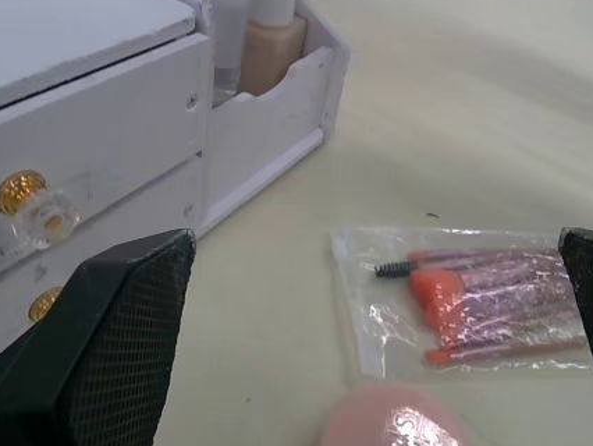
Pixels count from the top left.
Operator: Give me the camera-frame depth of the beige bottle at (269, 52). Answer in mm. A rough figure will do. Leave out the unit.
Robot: 280
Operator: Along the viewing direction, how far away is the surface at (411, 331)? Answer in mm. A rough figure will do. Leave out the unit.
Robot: 247
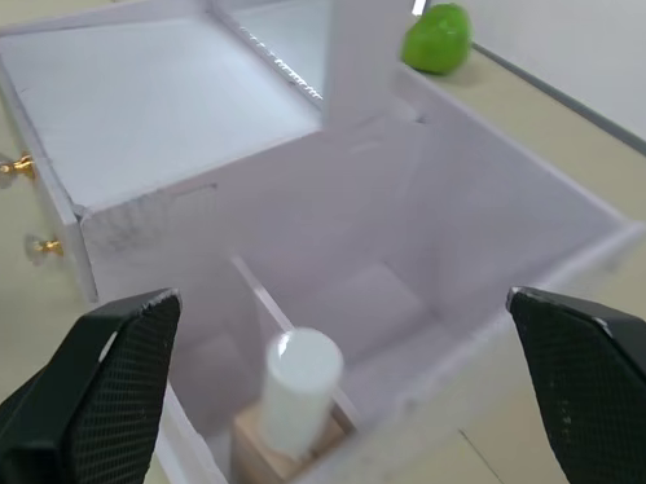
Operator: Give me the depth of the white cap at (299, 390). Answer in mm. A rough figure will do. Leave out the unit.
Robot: 155
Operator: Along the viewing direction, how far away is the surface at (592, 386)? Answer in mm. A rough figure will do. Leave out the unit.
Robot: 76
